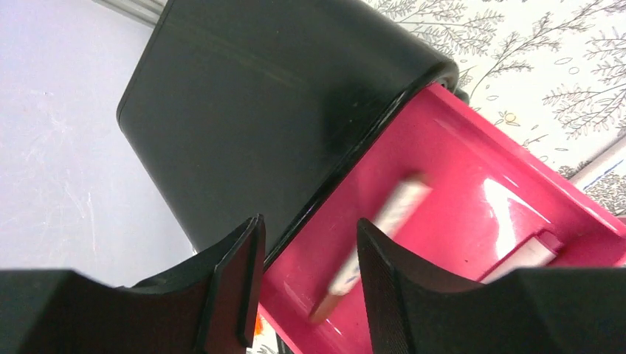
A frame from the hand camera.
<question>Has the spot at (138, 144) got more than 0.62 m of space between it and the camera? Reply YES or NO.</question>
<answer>NO.</answer>
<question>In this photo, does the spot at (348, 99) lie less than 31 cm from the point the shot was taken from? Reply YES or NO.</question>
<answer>YES.</answer>
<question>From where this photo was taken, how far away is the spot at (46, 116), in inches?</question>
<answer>15.4</answer>
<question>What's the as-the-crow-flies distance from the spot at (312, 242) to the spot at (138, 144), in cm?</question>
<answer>15.9</answer>
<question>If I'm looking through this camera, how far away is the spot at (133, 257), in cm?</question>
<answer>45.7</answer>
